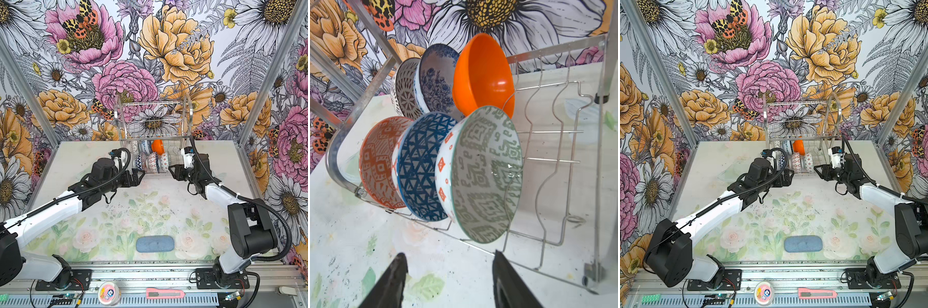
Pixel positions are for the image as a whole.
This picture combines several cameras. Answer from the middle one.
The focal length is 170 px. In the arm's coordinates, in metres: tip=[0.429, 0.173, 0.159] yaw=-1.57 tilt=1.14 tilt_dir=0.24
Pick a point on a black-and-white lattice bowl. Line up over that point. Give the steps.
Black-and-white lattice bowl: pixel (405, 88)
Where the gripper would land: (505, 277)
Error right in the picture ≈ -0.081 m
Error up in the picture ≈ 0.232 m
Picture right, in the arm's axes = (cos(yaw), sin(yaw)) = (cos(-1.57), sin(-1.57)) = (0.001, -1.000)
Picture up, in the arm's axes = (-sin(yaw), cos(yaw)) = (1.000, 0.001)
Move = error right · picture right + error up · picture up = -0.081 · (0.001, -1.000) + 0.232 · (1.000, 0.001) = (0.232, 0.081) m
Target = tip + move = (0.429, 0.173) + (0.232, 0.081) = (0.661, 0.254) m
Distance to move = √(0.232² + 0.081²) = 0.246 m
Lined up before moving (within 0.02 m)? 0.246 ≥ 0.02, so no
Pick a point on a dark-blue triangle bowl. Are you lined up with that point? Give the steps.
Dark-blue triangle bowl: pixel (420, 165)
Where the gripper would land: (505, 277)
Error right in the picture ≈ -0.041 m
Error up in the picture ≈ 0.086 m
Picture right, in the arm's axes = (cos(yaw), sin(yaw)) = (cos(-1.57), sin(-1.57)) = (0.001, -1.000)
Picture up, in the arm's axes = (-sin(yaw), cos(yaw)) = (1.000, 0.001)
Move = error right · picture right + error up · picture up = -0.041 · (0.001, -1.000) + 0.086 · (1.000, 0.001) = (0.086, 0.041) m
Target = tip + move = (0.429, 0.173) + (0.086, 0.041) = (0.515, 0.214) m
Distance to move = √(0.086² + 0.041²) = 0.095 m
Lined up (within 0.02 m)? 0.095 ≥ 0.02, so no
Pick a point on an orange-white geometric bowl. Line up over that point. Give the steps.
Orange-white geometric bowl: pixel (378, 160)
Where the gripper would land: (505, 277)
Error right in the picture ≈ -0.138 m
Error up in the picture ≈ 0.139 m
Picture right, in the arm's axes = (cos(yaw), sin(yaw)) = (cos(-1.57), sin(-1.57)) = (0.001, -1.000)
Picture up, in the arm's axes = (-sin(yaw), cos(yaw)) = (1.000, 0.001)
Move = error right · picture right + error up · picture up = -0.138 · (0.001, -1.000) + 0.139 · (1.000, 0.001) = (0.139, 0.138) m
Target = tip + move = (0.429, 0.173) + (0.139, 0.138) = (0.568, 0.311) m
Distance to move = √(0.139² + 0.138²) = 0.196 m
Lined up before moving (within 0.02 m)? 0.196 ≥ 0.02, so no
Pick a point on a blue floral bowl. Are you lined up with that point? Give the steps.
Blue floral bowl: pixel (437, 80)
Where the gripper would land: (505, 277)
Error right in the picture ≈ -0.044 m
Error up in the picture ≈ 0.268 m
Picture right, in the arm's axes = (cos(yaw), sin(yaw)) = (cos(-1.57), sin(-1.57)) = (0.001, -1.000)
Picture up, in the arm's axes = (-sin(yaw), cos(yaw)) = (1.000, 0.001)
Move = error right · picture right + error up · picture up = -0.044 · (0.001, -1.000) + 0.268 · (1.000, 0.001) = (0.268, 0.044) m
Target = tip + move = (0.429, 0.173) + (0.268, 0.044) = (0.697, 0.217) m
Distance to move = √(0.268² + 0.044²) = 0.272 m
Lined up (within 0.02 m)? 0.272 ≥ 0.02, so no
